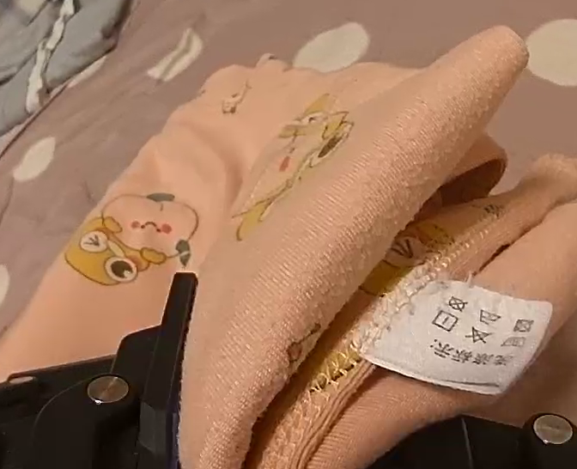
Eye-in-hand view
**Question:** How far away from the viewer does the white care label at [464, 335] sit, in centimeters? A rough figure will do.
**Answer:** 8 centimetres

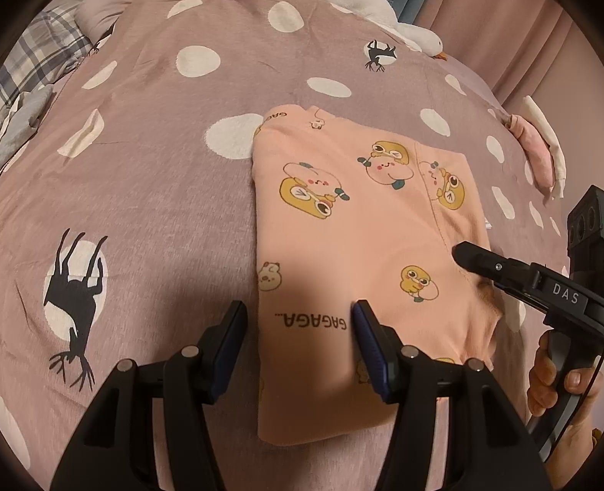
**Question:** How far away from the viewer does the mauve polka-dot bedspread at [147, 188] sit, in centimeters? A rough figure will do.
**Answer:** 15 centimetres

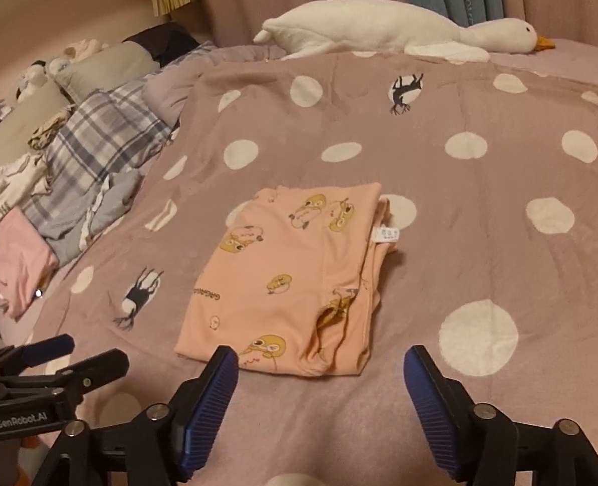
**Question:** How far away from the viewer does the goose plush at [395, 32] sit, in centimeters? A rough figure will do.
**Answer:** 58 centimetres

